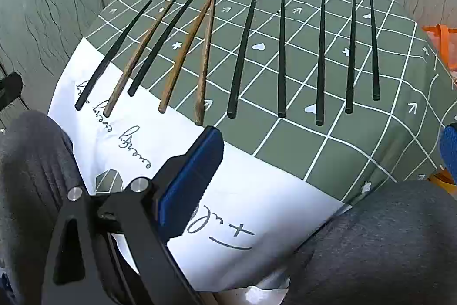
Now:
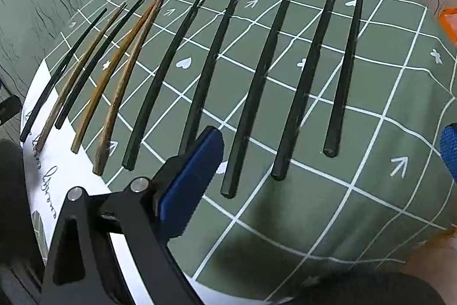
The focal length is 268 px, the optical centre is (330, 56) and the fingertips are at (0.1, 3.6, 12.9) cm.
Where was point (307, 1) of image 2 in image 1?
[337, 12]
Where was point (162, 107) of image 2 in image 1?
[250, 75]
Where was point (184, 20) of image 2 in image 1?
[247, 17]
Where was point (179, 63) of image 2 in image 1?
[254, 46]
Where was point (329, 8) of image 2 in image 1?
[354, 18]
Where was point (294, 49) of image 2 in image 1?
[338, 42]
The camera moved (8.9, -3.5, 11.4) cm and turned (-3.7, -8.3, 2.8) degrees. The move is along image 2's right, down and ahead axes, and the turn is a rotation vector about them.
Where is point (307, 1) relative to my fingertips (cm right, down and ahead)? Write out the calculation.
Match in image 1: (337, 12)
Lens distortion: small
With the camera's turn undone = (337, 12) rotated by (3.7, 8.3, -2.8) degrees = (374, -8)
Shift in x = 374 - 307 = 67 px
Pixels from centre = 374 - 330 = 44 px
Depth = (focal length * move right - pixels from centre * move ahead) / shift = (268 * 8.9 - 44 * 11.4) / 67 = (2385.2 - 501.6) / 67 = 1883.6 / 67 = 28.1 cm
Right of the camera = (x - centre x) * depth / focal length = (307 - 330) * 28.1 / 268 = -2.4 cm
Down from the camera = (y - centre y) * depth / focal length = (1 - 56) * 28.1 / 268 = -5.8 cm
Offset = (right, down, depth) - fingertips = (-2.4, -5.8, 28.1) - (0.1, 3.6, 12.9) = (-2.5, -9.4, 15.2) cm
Would closing now pinch that exact spot? no
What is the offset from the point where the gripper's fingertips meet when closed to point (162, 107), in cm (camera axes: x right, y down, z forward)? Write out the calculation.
Match in image 1: (250, 75)
Lens distortion: too large to triangulate
Depth ≈ 18.0 cm
Right of the camera ≈ -13.3 cm
Down from the camera ≈ 4.1 cm
Offset = (right, down, depth) - fingertips = (-13.3, 4.1, 18.0) - (0.1, 3.6, 12.9) = (-13.4, 0.5, 5.1) cm
Would closing now pinch that exact spot? no
